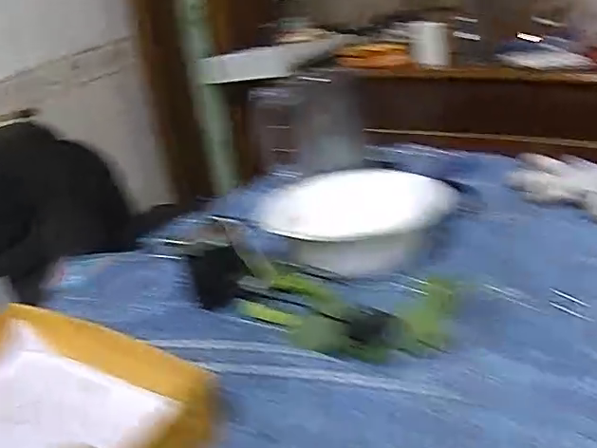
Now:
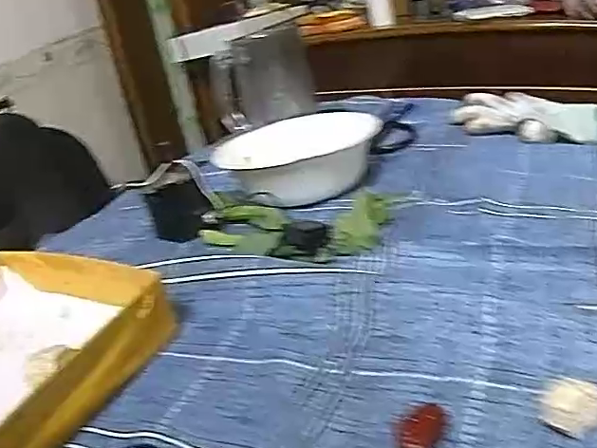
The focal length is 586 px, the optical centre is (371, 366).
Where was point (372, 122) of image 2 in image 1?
[439, 194]
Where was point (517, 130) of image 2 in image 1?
[583, 204]
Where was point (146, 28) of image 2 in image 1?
[175, 41]
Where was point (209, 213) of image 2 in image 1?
[254, 281]
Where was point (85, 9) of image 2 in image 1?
[116, 18]
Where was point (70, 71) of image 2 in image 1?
[96, 82]
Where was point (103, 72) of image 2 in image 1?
[131, 85]
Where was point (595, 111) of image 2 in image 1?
out of view
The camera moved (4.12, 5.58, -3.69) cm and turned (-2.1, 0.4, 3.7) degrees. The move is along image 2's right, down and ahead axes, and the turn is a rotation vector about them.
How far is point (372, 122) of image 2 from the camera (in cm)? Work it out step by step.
Same point in image 1: (439, 194)
Lens distortion: too large to triangulate
Estimated depth ≈ 49.4 cm
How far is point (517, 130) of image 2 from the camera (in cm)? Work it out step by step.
Same point in image 1: (583, 204)
Lens distortion: too large to triangulate
Estimated depth ≈ 55.4 cm
